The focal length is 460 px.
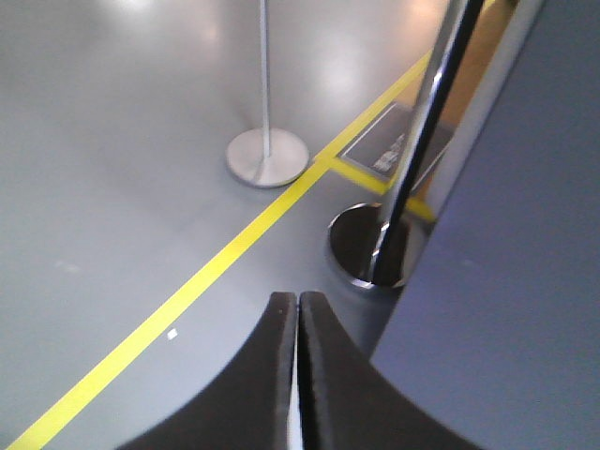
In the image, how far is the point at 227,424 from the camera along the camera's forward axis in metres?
0.063

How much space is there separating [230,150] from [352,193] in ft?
1.433

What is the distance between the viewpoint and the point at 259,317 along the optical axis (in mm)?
1148

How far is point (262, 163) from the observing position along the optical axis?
151.8cm

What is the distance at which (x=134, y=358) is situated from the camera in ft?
3.564

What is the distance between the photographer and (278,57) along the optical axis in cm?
213.7

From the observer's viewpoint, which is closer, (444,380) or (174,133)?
(444,380)

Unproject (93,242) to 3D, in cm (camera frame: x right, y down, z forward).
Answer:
(-58.3, 9.6, 130.6)

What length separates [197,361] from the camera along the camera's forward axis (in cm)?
107.4

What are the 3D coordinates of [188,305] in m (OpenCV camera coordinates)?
(-0.286, 0.246, 1.180)

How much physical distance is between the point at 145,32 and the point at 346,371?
242.8 cm

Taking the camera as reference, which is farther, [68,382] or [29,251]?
[29,251]

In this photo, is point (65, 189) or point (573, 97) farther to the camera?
point (65, 189)

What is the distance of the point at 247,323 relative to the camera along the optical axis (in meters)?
1.139

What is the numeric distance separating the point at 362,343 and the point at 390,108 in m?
1.082

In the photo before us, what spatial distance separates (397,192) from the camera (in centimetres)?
109.7

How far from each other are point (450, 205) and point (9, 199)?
135.5 centimetres
